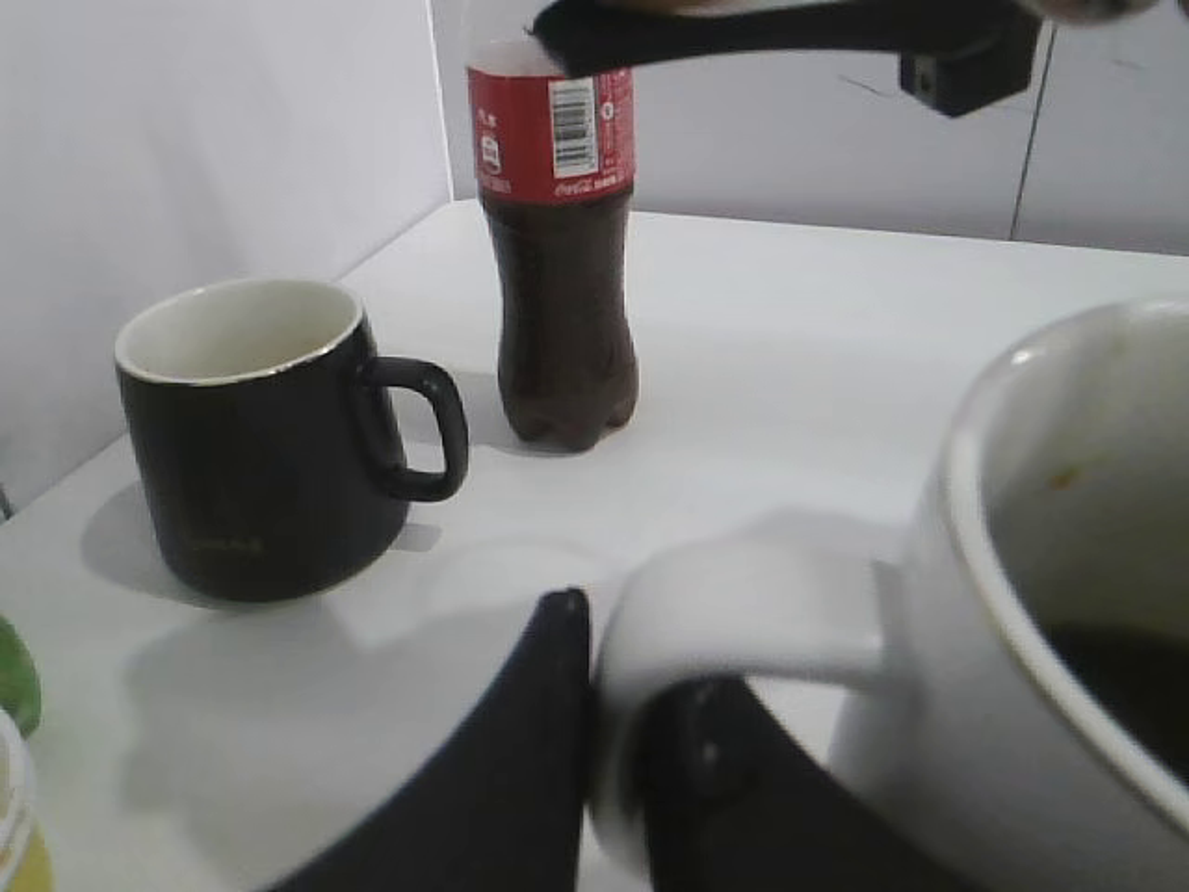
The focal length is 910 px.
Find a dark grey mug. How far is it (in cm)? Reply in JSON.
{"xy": [262, 437], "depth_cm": 29.2}
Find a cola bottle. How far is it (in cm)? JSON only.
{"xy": [560, 261], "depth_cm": 35.4}
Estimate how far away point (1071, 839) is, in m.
0.072
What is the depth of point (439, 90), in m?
0.655
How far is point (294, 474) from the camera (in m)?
0.302
